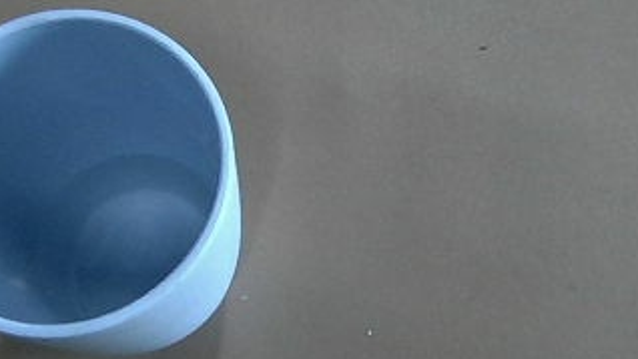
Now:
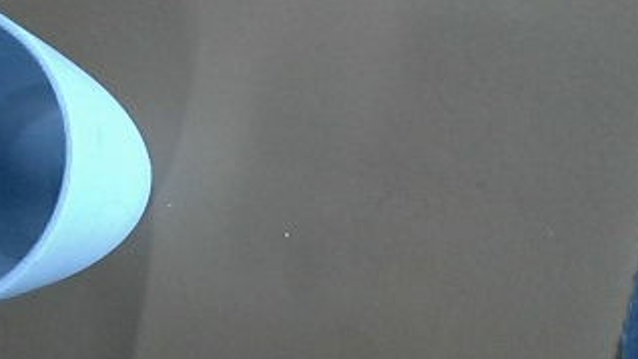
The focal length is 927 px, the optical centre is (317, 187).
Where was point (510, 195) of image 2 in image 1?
[602, 299]
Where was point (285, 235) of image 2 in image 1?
[368, 333]
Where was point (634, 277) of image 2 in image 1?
out of view
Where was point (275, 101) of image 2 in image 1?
[360, 196]
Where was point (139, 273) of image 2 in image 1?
out of view
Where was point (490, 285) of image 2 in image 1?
out of view
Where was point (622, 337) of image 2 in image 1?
out of view
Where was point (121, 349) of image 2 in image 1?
out of view
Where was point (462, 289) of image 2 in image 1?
out of view
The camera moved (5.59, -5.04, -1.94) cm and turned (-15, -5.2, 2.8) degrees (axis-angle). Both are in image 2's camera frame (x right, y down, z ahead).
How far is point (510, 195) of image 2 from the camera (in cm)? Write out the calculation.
Same point in image 1: (602, 299)
Lens distortion: small
With the camera's turn undone = (602, 299) rotated by (15, 5.2, -2.8) degrees = (698, 38)
Disparity in x = 698 − 510 = 188 px
Pixels from centre = 698 − 317 = 381 px
Depth = (focal length × move right − pixels from centre × move ahead) / disparity = (927 × 5.59 − 381 × (-1.94)) / 188 = (5181.93 − (-739.14)) / 188 = 5921.07 / 188 = 31.5 cm
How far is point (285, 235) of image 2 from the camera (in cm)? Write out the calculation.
Same point in image 1: (368, 333)
Lens distortion: small
With the camera's turn undone = (368, 333) rotated by (15, 5.2, -2.8) degrees = (454, 84)
Disparity in x = 454 − 285 = 169 px
Pixels from centre = 454 − 317 = 137 px
Depth = (focal length × move right − pixels from centre × move ahead) / disparity = (927 × 5.59 − 137 × (-1.94)) / 169 = (5181.93 − (-265.78)) / 169 = 5447.71 / 169 = 32.2 cm
